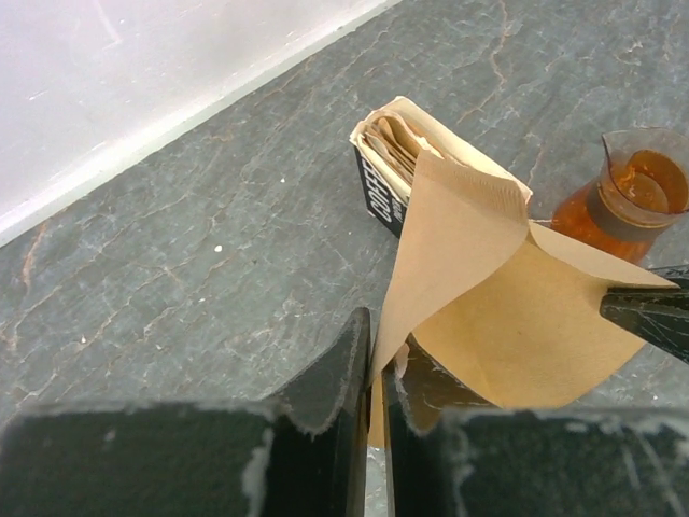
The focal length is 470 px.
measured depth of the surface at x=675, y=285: 11.7 centimeters
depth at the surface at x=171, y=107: 54.0 centimeters
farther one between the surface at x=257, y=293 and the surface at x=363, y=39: The surface at x=363, y=39
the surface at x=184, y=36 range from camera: 48.7 centimeters
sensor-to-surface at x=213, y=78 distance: 54.3 centimeters
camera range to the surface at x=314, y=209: 48.9 centimeters
